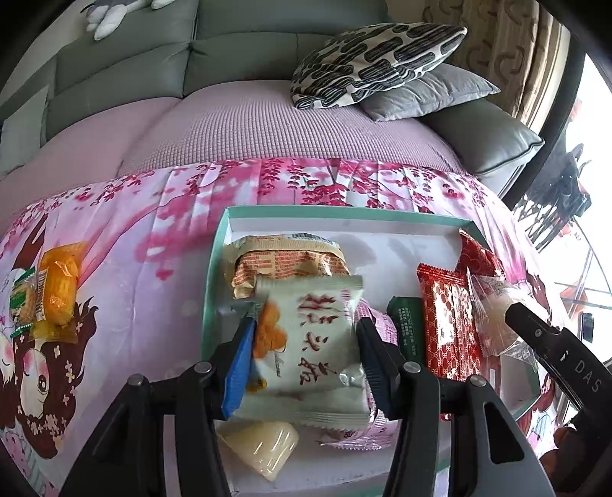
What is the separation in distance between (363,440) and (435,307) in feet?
0.341

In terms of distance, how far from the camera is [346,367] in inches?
3.93

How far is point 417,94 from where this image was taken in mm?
383

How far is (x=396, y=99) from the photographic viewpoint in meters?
0.388

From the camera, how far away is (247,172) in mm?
279

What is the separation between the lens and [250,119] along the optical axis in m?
0.362

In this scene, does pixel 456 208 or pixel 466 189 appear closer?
pixel 456 208

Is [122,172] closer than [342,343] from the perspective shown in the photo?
No

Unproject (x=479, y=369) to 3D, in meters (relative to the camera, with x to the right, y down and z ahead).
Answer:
(0.132, 0.080, 0.128)

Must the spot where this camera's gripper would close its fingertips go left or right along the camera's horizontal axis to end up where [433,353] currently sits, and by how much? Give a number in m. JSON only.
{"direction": "right", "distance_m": 0.087}

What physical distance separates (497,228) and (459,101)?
0.372 meters

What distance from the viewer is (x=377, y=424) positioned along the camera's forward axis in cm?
10.5

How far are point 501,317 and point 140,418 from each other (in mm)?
225

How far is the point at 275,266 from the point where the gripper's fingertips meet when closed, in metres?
0.045

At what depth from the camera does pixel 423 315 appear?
0.155 metres

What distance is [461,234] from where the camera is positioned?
0.655 feet

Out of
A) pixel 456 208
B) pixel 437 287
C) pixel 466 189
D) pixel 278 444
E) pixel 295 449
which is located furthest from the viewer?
pixel 466 189

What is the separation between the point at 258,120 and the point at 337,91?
0.177 metres

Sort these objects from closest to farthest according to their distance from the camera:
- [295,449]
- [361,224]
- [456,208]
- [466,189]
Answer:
[295,449] → [361,224] → [456,208] → [466,189]

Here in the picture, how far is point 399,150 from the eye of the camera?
1.223 ft

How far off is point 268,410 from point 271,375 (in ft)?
0.063

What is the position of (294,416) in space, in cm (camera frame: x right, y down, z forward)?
(-0.5, 7.2, 9.3)

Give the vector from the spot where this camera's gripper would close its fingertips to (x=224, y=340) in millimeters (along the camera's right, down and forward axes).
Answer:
(-59, 21, 27)

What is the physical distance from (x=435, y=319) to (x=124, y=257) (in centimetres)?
28.3

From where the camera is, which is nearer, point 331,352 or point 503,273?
point 331,352

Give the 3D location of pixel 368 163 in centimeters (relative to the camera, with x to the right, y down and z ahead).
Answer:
(9.8, -15.3, 33.0)

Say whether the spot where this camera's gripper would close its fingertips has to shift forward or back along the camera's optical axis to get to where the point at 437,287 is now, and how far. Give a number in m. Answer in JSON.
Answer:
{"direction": "forward", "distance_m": 0.030}
